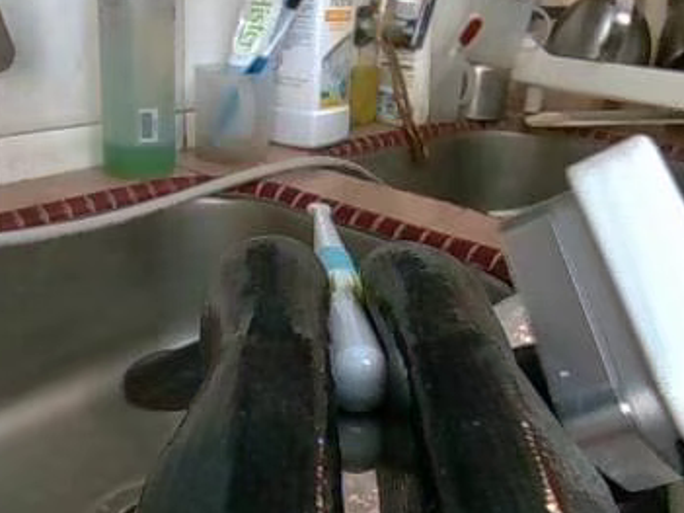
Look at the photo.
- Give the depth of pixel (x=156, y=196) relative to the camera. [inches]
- The distance from the camera to pixel (x=156, y=196) is 24.2 in.
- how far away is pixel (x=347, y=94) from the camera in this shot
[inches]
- The camera is separated from pixel (x=347, y=94) by 31.1 in.
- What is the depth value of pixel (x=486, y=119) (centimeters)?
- Pixel (x=486, y=119) sits 99.3 cm from the camera.
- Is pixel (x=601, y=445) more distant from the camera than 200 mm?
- no
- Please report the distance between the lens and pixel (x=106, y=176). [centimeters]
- Pixel (x=106, y=176) appears at a camera distance of 63.3 cm.
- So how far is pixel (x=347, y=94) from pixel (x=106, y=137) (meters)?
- Pixel (x=347, y=94) and pixel (x=106, y=137) are 0.265 m apart.
